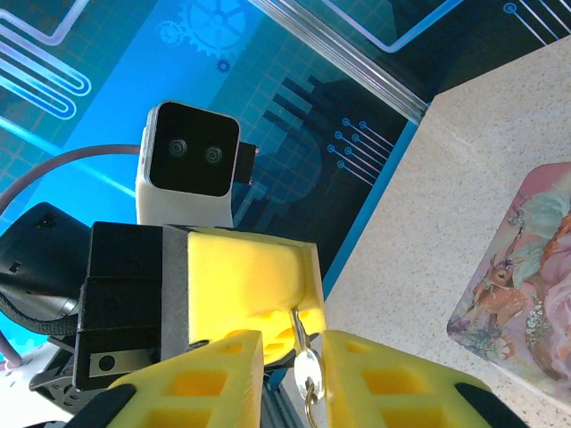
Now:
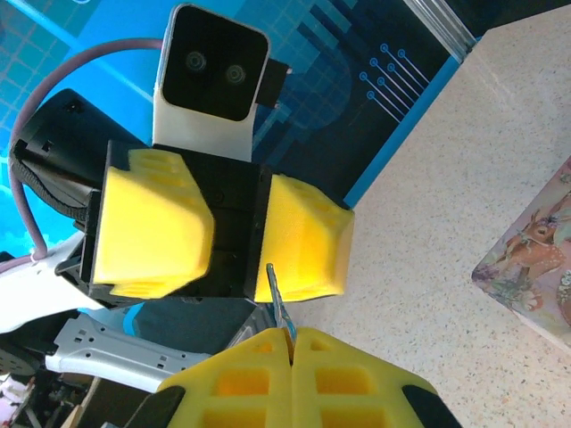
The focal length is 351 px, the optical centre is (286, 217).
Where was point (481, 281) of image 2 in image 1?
[455, 334]
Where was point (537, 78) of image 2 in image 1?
[483, 132]
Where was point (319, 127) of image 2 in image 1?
[296, 200]
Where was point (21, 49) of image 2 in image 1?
[11, 164]
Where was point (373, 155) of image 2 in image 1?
[353, 219]
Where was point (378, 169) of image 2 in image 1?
[359, 232]
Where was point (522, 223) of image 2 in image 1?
[483, 269]
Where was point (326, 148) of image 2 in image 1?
[305, 218]
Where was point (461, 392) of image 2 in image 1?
out of view
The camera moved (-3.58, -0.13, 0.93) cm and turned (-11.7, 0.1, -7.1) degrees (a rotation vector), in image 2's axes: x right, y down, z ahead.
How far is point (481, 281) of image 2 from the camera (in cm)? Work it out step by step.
In image 1: (455, 334)
Lens distortion: small
With the camera's turn undone = (455, 334) rotated by (11.7, -0.1, 7.1) degrees = (435, 277)
Shift in x = 435 - 481 = -46 px
Pixels from centre = 435 - 286 = 149 px
Depth = (focal length * move right - pixels from centre * move ahead) / shift = (351 * (-3.58) - 149 * 0.93) / (-46) = (-1256.58 - 138.57) / (-46) = -1395.15 / (-46) = 30.3 cm
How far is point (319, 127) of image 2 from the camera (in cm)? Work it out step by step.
In image 1: (296, 200)
Lens distortion: small
With the camera's turn undone = (296, 200) rotated by (11.7, -0.1, 7.1) degrees = (302, 128)
Shift in x = 302 - 319 = -17 px
Pixels from centre = 302 - 286 = 16 px
Depth = (focal length * move right - pixels from centre * move ahead) / shift = (351 * (-3.58) - 16 * 0.93) / (-17) = (-1256.58 - 14.88) / (-17) = -1271.46 / (-17) = 74.8 cm
